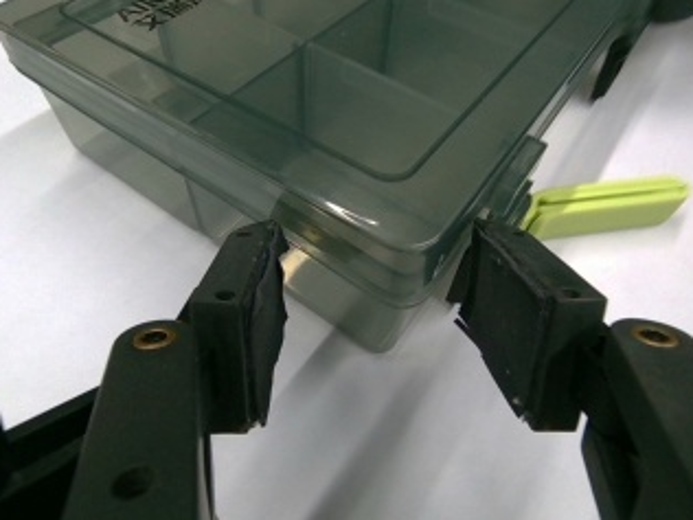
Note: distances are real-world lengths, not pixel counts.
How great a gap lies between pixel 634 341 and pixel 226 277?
6.1 centimetres

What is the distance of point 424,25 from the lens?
0.160 meters

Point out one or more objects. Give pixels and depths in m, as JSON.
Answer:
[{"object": "box", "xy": [351, 95], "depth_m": 0.110}]

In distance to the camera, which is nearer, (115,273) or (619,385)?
(619,385)

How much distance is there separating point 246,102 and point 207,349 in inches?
2.36

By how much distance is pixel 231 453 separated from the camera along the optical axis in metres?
0.111

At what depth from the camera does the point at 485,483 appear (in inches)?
4.32

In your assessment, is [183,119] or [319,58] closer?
[183,119]

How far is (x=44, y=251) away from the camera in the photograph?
0.455 feet

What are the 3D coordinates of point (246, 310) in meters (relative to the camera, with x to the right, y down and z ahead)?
(-0.015, 0.008, 0.072)

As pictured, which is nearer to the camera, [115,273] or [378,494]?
[378,494]

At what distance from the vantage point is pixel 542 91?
0.113 meters

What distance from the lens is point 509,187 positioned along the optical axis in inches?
4.10

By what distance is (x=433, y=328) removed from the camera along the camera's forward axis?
0.433 feet

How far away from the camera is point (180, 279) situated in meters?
0.136

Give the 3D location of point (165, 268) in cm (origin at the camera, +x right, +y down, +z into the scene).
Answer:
(-5.3, 0.3, 13.8)

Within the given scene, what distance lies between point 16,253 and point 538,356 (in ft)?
0.468
